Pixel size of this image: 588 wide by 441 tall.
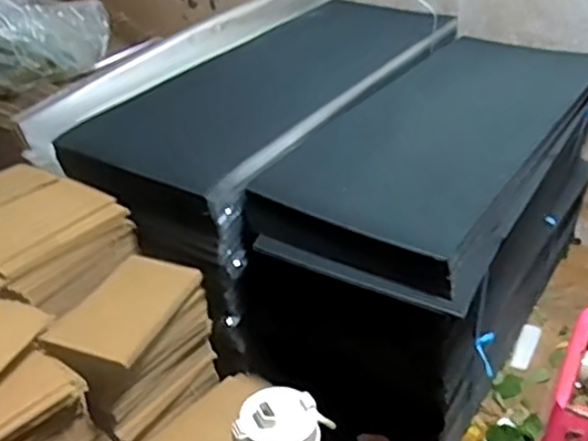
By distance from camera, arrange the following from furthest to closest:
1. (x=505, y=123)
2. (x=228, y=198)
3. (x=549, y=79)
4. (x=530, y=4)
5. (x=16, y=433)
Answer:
(x=530, y=4), (x=549, y=79), (x=505, y=123), (x=228, y=198), (x=16, y=433)

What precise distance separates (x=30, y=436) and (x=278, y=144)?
0.366 metres

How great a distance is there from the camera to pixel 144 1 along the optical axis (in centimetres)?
137.6

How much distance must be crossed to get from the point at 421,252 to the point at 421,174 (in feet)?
0.417

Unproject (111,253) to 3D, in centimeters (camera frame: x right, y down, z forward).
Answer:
(-18.0, 3.2, 70.8)

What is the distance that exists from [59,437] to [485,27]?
0.801 meters

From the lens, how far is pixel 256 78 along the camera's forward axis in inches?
41.15

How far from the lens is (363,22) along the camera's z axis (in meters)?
1.062

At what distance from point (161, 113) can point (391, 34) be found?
360 millimetres

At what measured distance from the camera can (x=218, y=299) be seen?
727mm

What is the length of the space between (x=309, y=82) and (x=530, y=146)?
421mm

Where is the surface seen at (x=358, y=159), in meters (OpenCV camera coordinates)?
(0.065, -0.062, 0.729)

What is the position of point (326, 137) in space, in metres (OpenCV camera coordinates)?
(0.034, -0.086, 0.751)

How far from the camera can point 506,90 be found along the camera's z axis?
2.811 feet

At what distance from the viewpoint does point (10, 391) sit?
0.593m

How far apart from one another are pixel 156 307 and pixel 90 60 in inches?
18.59

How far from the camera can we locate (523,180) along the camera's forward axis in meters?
0.708

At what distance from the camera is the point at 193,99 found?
1.008 metres

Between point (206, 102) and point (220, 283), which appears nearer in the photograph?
point (220, 283)

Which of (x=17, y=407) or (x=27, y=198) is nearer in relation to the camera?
(x=17, y=407)

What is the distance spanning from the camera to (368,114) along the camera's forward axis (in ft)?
2.622

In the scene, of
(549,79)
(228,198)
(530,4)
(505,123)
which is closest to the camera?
(228,198)

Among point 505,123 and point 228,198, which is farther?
point 505,123
